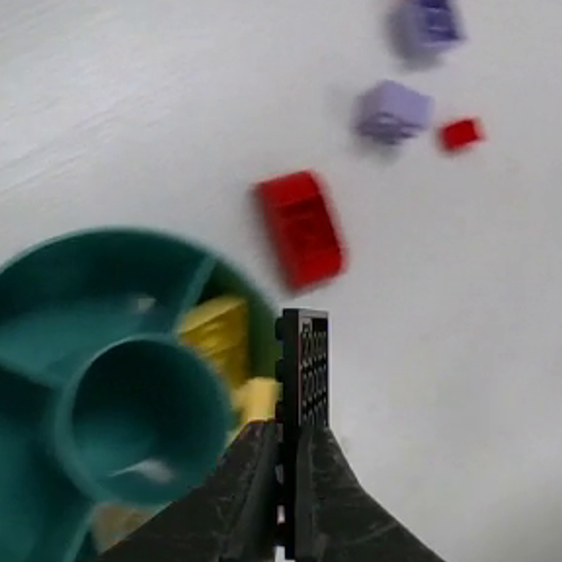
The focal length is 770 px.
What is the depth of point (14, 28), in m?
0.365
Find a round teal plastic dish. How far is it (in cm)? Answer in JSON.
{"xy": [96, 399], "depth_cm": 34.7}
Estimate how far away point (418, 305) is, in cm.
46.6
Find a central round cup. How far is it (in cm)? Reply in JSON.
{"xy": [143, 414], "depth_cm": 35.1}
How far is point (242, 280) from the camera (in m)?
0.317
